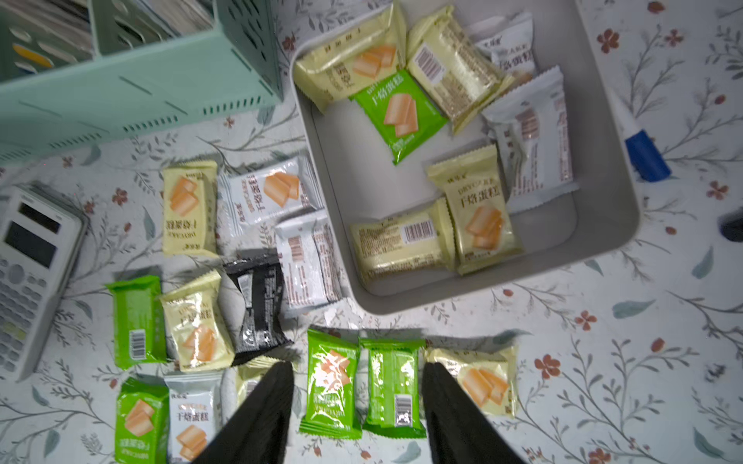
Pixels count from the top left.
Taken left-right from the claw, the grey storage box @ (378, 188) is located 0.014 m right.
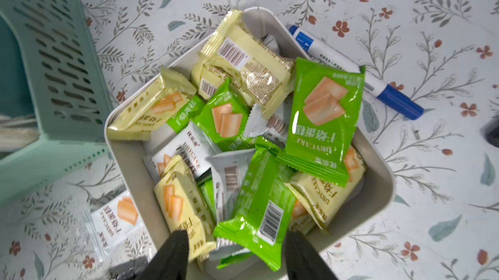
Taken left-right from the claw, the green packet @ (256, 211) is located 0.012 m right.
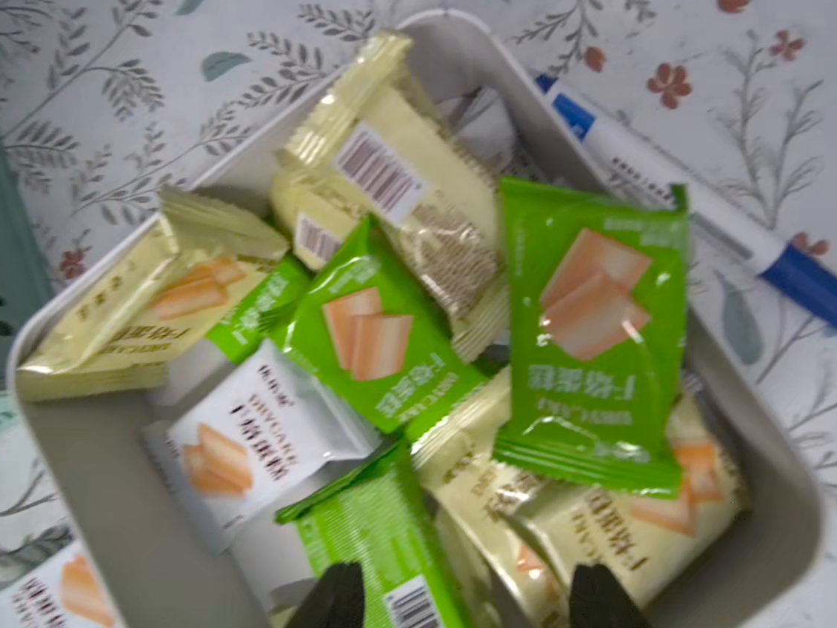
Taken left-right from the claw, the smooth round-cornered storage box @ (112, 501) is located 0.122 m left.
